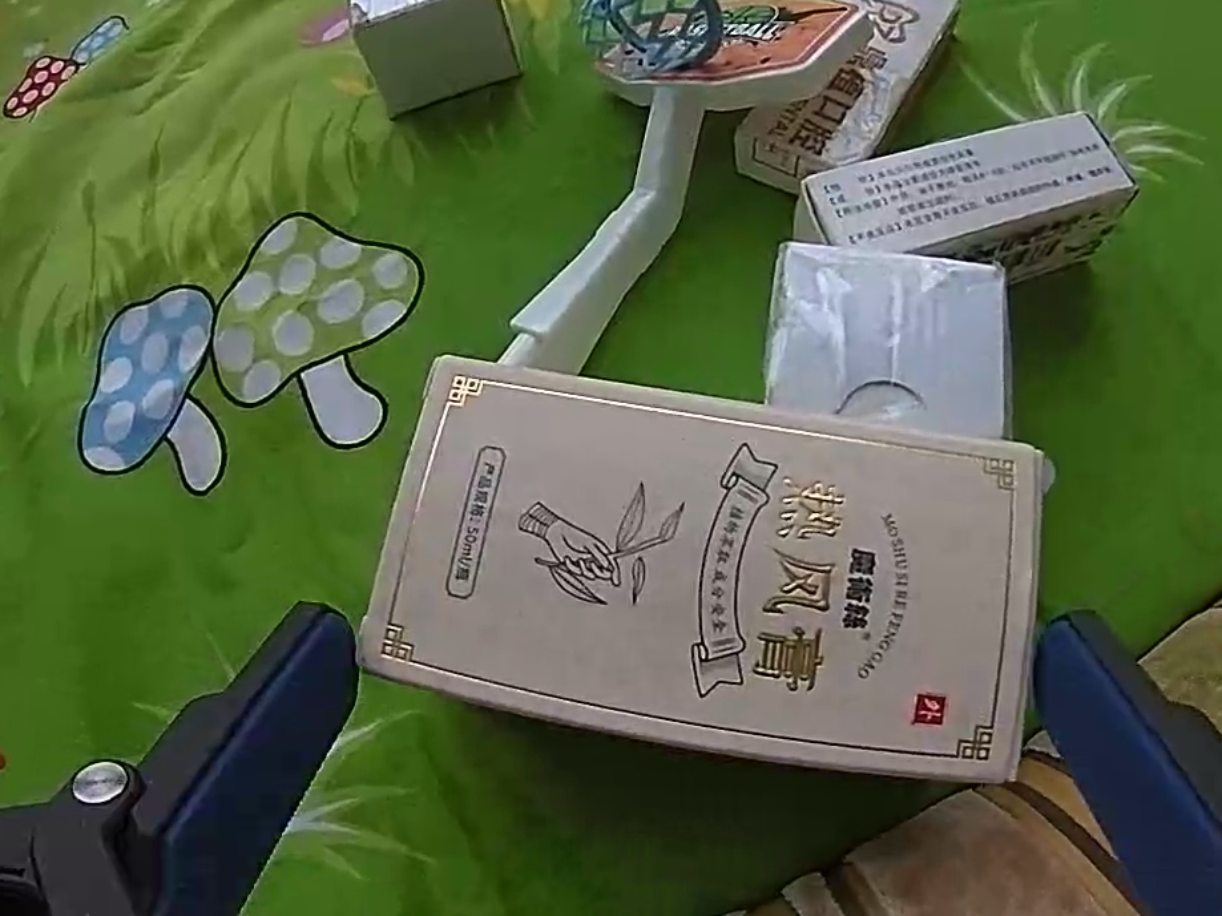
What's the grasp width for the beige box at (665, 567)?
A: 3 centimetres
B: 1 centimetre
C: 5 centimetres
Answer:
C
Estimate the true distance between the white box at (1027, 200) and the small white carton at (850, 116).
A: 23 centimetres
B: 11 centimetres
C: 49 centimetres
D: 5 centimetres
Answer:
D
From the beige box at (665, 567), how far is the green cartoon-print bedsheet at (52, 80)?
A: 32 centimetres
B: 53 centimetres
Answer:
A
